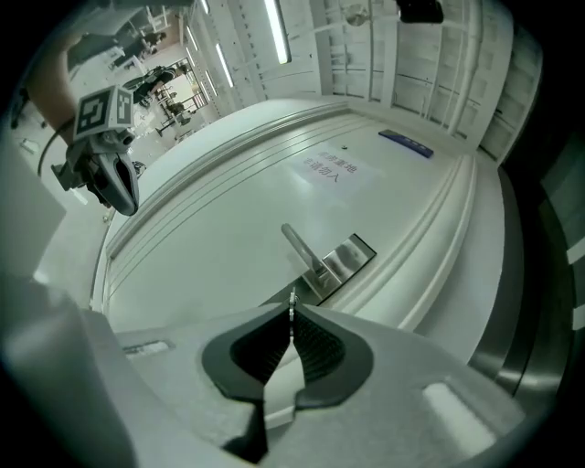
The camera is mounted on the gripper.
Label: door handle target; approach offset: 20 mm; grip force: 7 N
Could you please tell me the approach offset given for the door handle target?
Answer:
20 mm
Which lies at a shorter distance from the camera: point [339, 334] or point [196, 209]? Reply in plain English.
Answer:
Closer: point [339, 334]
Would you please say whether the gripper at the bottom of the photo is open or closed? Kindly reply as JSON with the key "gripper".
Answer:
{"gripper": "closed"}
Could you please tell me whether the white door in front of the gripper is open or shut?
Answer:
The white door appears to be shut.
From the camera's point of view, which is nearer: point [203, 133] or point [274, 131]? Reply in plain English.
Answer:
Looks like point [274, 131].
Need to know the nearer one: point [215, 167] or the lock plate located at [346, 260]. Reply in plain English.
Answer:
The lock plate located at [346, 260] is closest.
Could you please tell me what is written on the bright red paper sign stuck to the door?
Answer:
The paper sign is white, not red.
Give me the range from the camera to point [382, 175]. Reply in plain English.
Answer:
Around 0.397 m.
